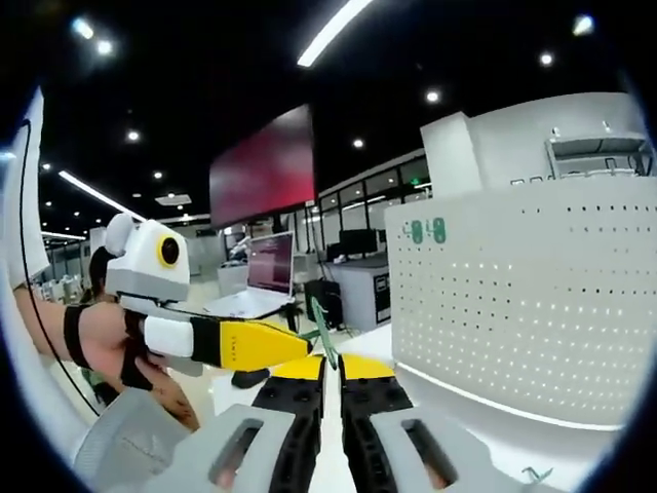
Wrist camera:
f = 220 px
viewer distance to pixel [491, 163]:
1.975m
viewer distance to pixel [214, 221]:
0.869m
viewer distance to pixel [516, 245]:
0.224m
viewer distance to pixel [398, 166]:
3.887m
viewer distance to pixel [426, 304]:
0.387m
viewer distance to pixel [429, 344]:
0.383m
